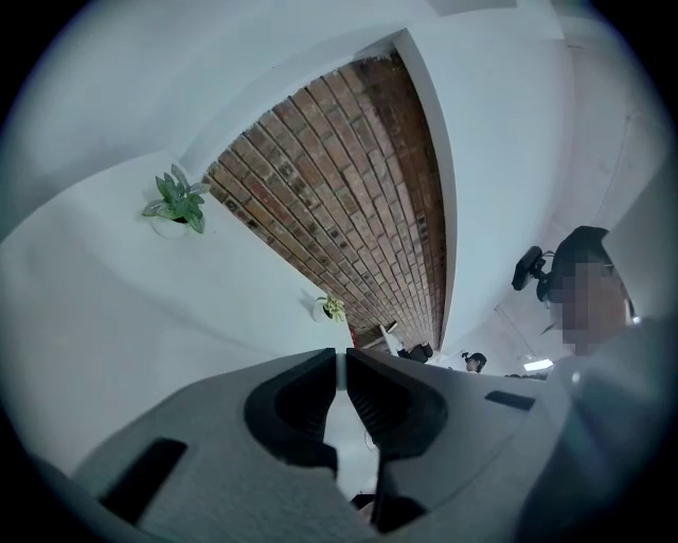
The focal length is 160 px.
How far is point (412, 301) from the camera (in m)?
1.35
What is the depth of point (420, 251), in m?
0.92
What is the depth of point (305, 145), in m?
0.43
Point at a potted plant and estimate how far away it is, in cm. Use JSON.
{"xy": [328, 308], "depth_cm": 41.4}
